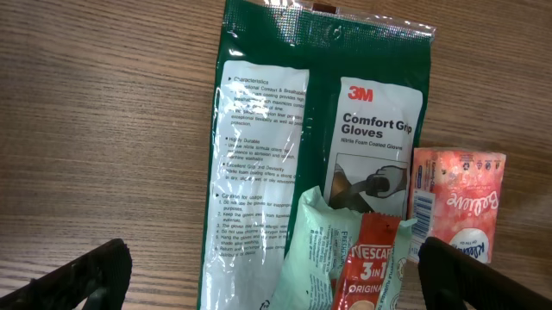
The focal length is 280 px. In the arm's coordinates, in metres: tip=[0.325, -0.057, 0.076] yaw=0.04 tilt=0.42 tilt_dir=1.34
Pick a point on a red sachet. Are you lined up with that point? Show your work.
Red sachet: at (365, 268)
Where the gripper would land: (259, 206)
Offset right in the picture ~ 0.046 m
Offset up in the picture ~ -0.021 m
Picture right, in the arm's axes = (cos(yaw), sin(yaw)) = (cos(0.04), sin(0.04)) = (0.999, 0.040)
Picture up, in the arm's axes = (-sin(yaw), cos(yaw)) = (-0.040, 0.999)
Move = offset right * picture right + offset up * picture up = 0.046 * (0.999, 0.040) + (-0.021) * (-0.040, 0.999) = (0.047, -0.019) m
Goal = tip + move = (0.325, -0.057) + (0.047, -0.019) = (0.372, -0.076) m
Distance to move = sqrt(0.047**2 + (-0.019)**2) = 0.051 m
Lined up (within 0.02 m)? 0.051 >= 0.02, so no
